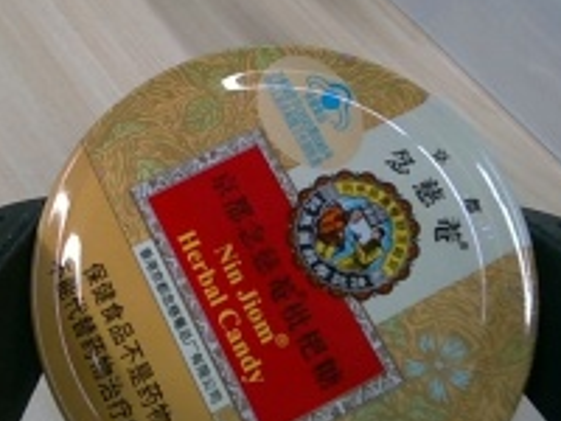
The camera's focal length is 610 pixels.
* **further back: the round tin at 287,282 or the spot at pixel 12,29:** spot at pixel 12,29
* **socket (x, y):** no socket in this image
